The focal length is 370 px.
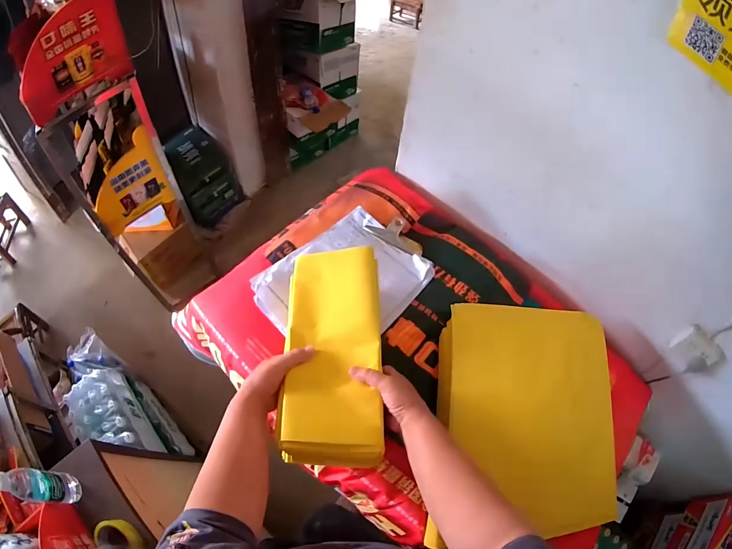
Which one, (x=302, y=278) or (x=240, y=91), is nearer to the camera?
(x=302, y=278)

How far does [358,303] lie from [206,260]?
1089mm

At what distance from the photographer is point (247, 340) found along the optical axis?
66.1 cm

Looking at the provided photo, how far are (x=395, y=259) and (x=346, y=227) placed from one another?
128 millimetres

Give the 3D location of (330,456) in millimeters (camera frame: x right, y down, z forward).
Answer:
(-49, 255, 465)

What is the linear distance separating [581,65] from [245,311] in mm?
734

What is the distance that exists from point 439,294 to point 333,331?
25.3cm

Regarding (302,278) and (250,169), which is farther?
(250,169)

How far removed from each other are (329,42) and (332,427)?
5.667 ft

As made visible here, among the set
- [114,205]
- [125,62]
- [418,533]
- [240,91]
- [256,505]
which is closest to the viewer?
[256,505]

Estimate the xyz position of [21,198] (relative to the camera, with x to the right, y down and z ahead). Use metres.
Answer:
(-2.101, -0.412, 1.448)

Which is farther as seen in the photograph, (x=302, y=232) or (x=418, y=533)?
(x=302, y=232)

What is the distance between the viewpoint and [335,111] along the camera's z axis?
162.7 centimetres

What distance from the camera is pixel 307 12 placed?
1.311 m

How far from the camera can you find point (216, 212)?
66.71 inches

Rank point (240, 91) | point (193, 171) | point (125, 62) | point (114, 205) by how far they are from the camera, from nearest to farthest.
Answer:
point (125, 62)
point (114, 205)
point (240, 91)
point (193, 171)

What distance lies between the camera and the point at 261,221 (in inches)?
66.58

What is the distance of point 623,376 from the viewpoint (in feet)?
2.242

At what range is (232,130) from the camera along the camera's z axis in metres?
1.439

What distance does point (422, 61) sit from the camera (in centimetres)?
60.7

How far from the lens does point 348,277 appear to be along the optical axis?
1.959 feet

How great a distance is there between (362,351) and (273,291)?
0.763 feet

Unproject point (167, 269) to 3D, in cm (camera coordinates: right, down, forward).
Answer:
(-91.8, -0.9, 152.3)
